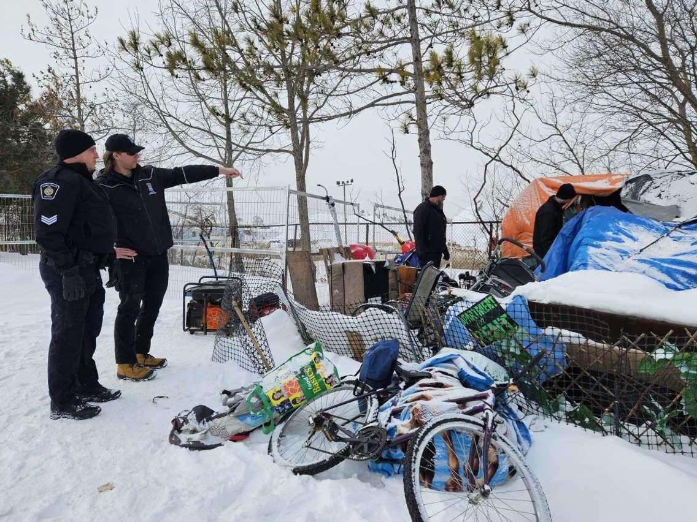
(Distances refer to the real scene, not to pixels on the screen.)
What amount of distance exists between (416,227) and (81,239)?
12.7ft

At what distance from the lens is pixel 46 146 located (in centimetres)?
1686

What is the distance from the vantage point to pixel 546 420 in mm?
2602

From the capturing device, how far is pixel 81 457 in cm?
233

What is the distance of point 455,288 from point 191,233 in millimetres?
6463

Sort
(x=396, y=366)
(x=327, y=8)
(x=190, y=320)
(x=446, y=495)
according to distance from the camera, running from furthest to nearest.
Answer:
(x=327, y=8)
(x=190, y=320)
(x=396, y=366)
(x=446, y=495)

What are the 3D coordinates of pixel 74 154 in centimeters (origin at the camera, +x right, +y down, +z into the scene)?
(-179, -70, 284)

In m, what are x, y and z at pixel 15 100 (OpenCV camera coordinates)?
(-13.25, -6.37, 17.23)

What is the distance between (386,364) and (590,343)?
1295 millimetres

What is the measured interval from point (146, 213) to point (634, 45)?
10.2 metres

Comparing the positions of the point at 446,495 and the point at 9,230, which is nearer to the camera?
the point at 446,495

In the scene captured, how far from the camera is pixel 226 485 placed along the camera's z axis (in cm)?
209

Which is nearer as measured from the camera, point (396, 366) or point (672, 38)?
point (396, 366)

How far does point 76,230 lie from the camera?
9.32 ft

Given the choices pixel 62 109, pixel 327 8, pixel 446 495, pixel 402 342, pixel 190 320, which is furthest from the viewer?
pixel 62 109

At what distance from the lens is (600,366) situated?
8.66 feet

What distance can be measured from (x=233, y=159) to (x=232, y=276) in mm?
10076

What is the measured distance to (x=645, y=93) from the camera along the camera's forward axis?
9.29 m

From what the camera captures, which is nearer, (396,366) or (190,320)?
(396,366)

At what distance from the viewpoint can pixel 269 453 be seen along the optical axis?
7.82 feet

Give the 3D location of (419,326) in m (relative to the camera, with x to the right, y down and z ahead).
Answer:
(0.62, 0.57, 3.76)

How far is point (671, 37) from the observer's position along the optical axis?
8.70 metres

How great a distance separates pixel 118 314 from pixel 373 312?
2040 mm
